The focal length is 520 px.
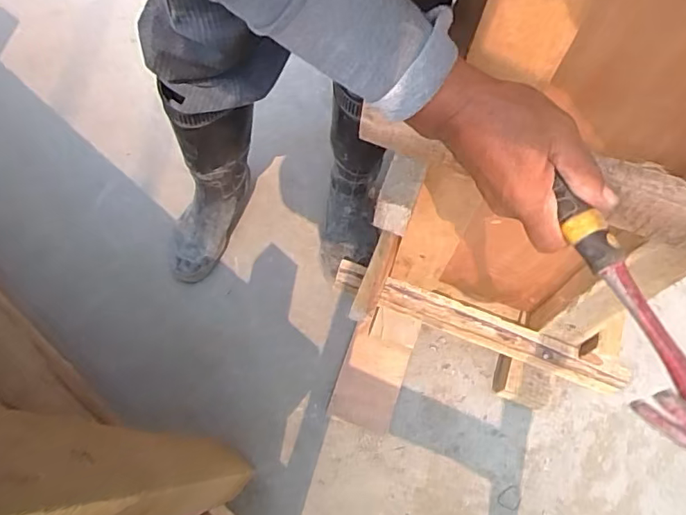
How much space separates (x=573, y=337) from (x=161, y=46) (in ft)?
2.219

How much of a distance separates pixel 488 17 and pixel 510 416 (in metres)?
0.680

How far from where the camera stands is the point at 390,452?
838mm

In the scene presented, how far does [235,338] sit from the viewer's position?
3.046ft

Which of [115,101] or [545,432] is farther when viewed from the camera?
[115,101]

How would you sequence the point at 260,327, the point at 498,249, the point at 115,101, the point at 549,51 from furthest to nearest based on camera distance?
the point at 115,101 → the point at 260,327 → the point at 498,249 → the point at 549,51

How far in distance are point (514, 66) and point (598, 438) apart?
698 millimetres

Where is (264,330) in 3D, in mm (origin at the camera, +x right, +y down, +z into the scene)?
(-140, 131, 938)

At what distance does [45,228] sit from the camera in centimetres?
108.8

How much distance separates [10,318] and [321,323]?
1.505ft

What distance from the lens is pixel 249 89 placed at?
619mm

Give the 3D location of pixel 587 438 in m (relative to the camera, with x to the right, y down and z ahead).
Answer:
(0.407, 0.301, 0.859)

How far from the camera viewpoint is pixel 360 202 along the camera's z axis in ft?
2.984

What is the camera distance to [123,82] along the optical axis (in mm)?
1139

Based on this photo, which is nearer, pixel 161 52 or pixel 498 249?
pixel 161 52

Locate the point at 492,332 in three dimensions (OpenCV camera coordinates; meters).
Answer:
(0.233, 0.117, 0.807)

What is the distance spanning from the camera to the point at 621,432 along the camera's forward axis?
33.95 inches

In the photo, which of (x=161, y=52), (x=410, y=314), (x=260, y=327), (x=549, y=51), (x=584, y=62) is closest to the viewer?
(x=549, y=51)

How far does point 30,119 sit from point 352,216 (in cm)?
96.6

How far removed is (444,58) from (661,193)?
0.818ft

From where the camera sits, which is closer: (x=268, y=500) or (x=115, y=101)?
(x=268, y=500)

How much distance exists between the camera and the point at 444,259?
2.408ft

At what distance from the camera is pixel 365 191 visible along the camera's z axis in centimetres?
90.9
